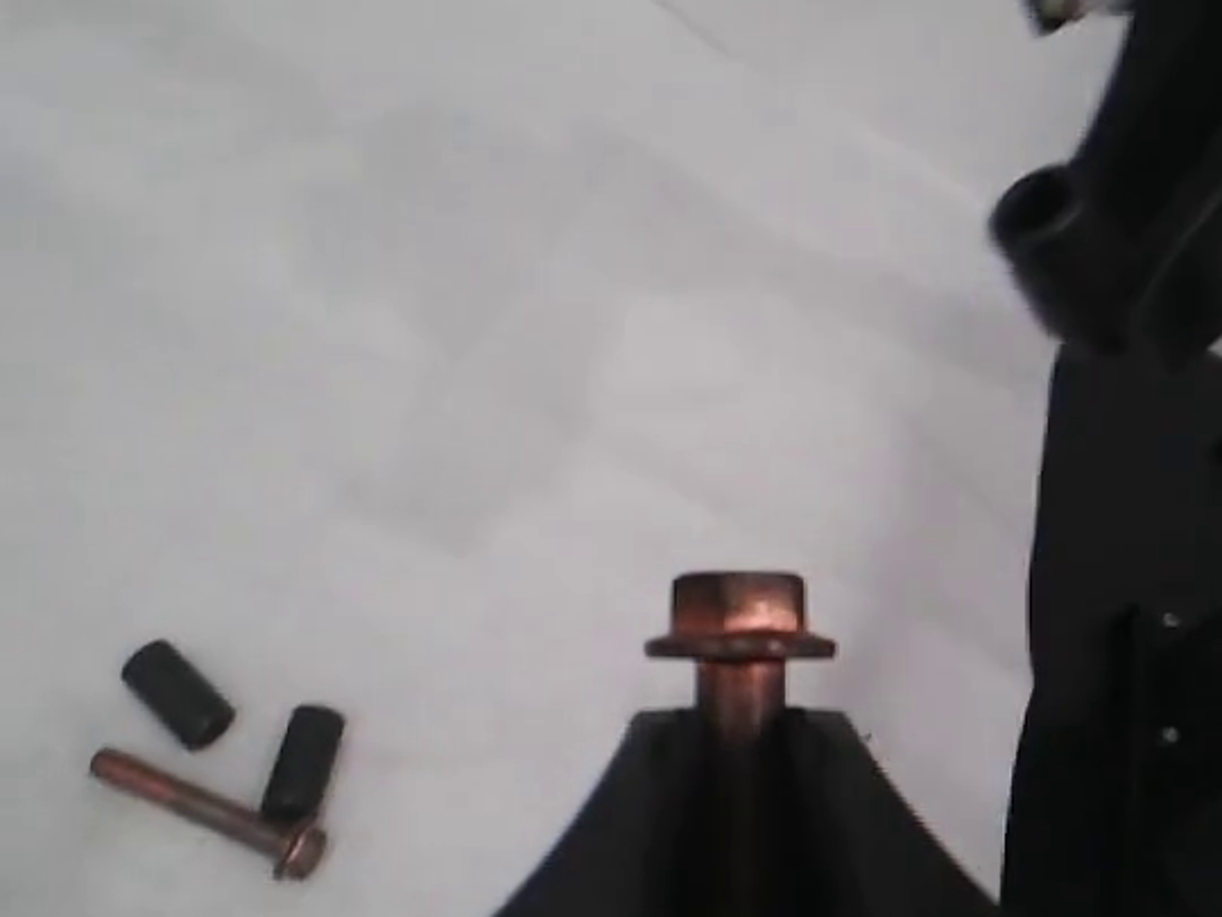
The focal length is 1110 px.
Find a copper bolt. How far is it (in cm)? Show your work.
Location: (295, 847)
Edge pixels: (93, 776), (320, 860)
Span in the image = sqrt((320 - 93)^2 + (860 - 776)^2) = 242 px
Physical span ≈ 7.3 cm
Distance from the camera = focal length * physical span / span in the image = 1110 * 7.3 / 242 = 33.5 cm
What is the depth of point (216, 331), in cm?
46.3
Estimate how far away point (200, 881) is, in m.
0.35
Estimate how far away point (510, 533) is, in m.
0.46
